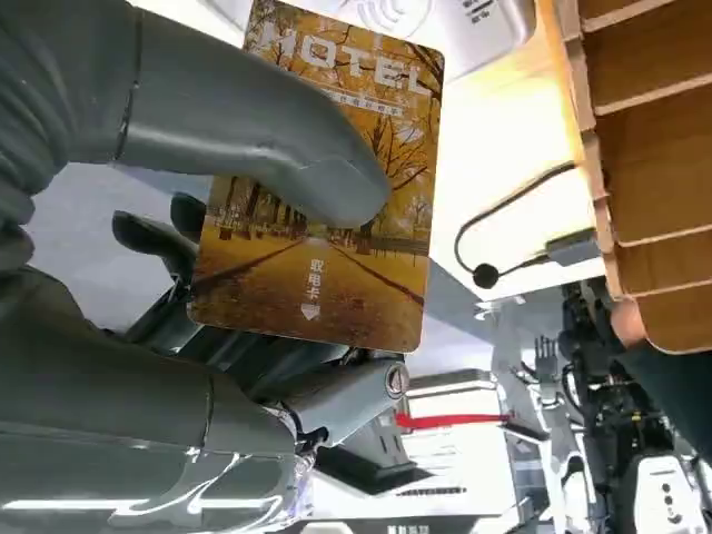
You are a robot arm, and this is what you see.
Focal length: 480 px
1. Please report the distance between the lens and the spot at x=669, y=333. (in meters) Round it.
0.20 m
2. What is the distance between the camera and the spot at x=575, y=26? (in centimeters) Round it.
11 cm
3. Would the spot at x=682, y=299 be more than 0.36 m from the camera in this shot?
no
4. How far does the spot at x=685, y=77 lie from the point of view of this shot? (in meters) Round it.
0.12 m
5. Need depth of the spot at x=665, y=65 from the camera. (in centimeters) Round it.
12 cm
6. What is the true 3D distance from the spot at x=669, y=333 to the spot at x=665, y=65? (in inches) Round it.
5 in
